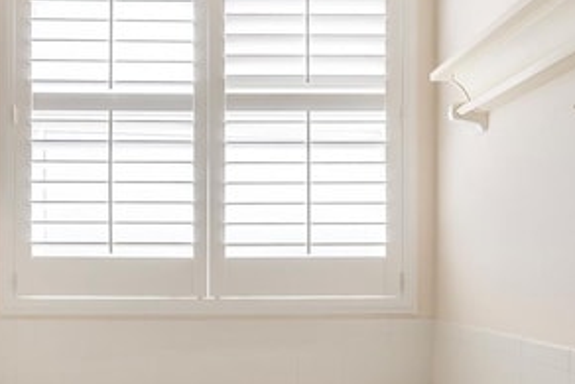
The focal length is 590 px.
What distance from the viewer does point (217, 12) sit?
194 centimetres

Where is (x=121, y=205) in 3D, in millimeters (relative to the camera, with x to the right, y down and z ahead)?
(-530, 45, 1810)

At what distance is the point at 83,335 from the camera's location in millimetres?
1722

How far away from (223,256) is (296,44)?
719 mm

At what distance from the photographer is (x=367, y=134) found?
6.52ft

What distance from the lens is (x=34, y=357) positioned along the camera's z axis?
169 centimetres

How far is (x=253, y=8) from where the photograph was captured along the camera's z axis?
6.43 ft

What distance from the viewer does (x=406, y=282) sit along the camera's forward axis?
6.32 feet

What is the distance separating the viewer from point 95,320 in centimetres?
174

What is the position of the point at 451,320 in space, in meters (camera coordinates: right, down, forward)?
(0.48, 0.39, 1.80)

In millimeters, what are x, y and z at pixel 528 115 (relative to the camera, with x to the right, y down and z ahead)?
(528, -160, 1435)

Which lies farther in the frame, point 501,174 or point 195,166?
point 195,166

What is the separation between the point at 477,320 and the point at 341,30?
993mm

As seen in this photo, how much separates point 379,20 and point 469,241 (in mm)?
776

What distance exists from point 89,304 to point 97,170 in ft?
1.40

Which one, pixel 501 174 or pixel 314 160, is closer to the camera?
pixel 501 174

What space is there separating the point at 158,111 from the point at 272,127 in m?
0.37

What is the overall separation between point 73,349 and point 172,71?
0.93 meters

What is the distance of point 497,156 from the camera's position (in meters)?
1.58

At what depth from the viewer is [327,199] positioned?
1925mm

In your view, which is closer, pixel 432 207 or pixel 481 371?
pixel 481 371
